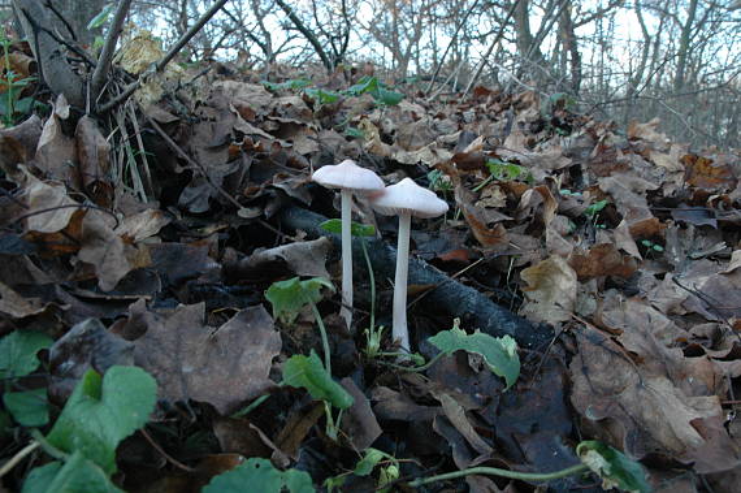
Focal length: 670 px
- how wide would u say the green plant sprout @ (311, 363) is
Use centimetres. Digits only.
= 5.1
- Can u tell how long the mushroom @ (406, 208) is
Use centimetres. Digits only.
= 9.6
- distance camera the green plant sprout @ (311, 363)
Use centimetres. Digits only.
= 29.8
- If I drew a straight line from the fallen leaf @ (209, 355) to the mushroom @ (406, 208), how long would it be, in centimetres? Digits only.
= 14.0
